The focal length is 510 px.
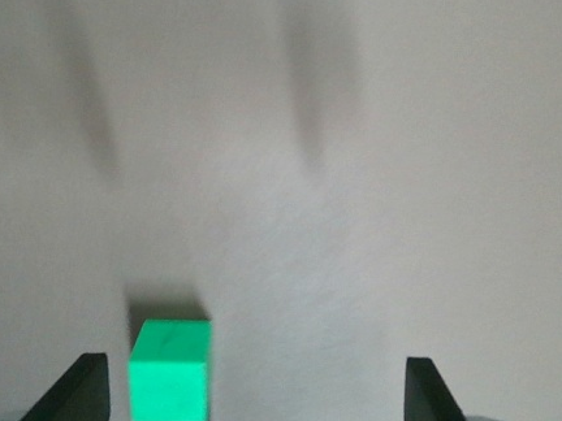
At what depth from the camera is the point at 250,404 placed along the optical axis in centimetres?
29.5

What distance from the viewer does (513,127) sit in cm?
24.5

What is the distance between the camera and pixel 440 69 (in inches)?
9.09

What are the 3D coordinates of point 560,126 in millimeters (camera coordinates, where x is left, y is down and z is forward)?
(-139, -42, 246)

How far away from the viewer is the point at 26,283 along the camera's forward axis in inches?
10.19

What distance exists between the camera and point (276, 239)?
0.854 feet

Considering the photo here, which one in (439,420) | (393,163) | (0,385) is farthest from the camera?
(0,385)

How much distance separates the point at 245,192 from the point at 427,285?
0.367 ft

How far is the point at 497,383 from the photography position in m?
0.299

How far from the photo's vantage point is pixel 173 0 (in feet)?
0.702

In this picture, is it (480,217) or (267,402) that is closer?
(480,217)

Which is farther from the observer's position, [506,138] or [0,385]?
[0,385]

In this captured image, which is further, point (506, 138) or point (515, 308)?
point (515, 308)

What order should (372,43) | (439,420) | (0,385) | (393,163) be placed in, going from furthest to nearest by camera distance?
(0,385) → (393,163) → (372,43) → (439,420)

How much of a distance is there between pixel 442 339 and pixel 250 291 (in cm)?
11.4

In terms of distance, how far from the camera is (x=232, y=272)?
0.265 meters

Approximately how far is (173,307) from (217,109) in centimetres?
10.8

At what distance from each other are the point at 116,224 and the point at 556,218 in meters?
0.228

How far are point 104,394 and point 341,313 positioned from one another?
15.4 centimetres

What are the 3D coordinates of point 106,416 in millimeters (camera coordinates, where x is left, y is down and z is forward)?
(52, 61, 152)

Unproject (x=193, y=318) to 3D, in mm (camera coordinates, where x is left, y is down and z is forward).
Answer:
(47, 58, 273)

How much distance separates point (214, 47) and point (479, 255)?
17.4cm

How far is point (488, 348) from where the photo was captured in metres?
0.290
